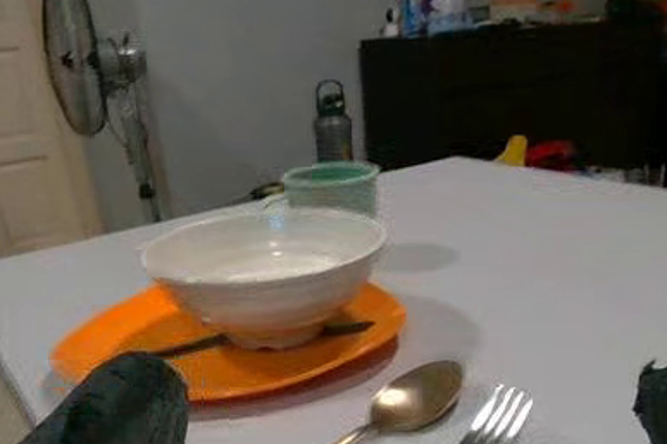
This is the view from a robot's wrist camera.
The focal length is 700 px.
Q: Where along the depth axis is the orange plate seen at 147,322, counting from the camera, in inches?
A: Roughly 20.0 inches.
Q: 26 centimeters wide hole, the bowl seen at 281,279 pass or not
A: Yes.
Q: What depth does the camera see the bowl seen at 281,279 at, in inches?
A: Roughly 15.6 inches.
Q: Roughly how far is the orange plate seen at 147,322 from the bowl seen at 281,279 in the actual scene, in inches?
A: Roughly 6.3 inches.
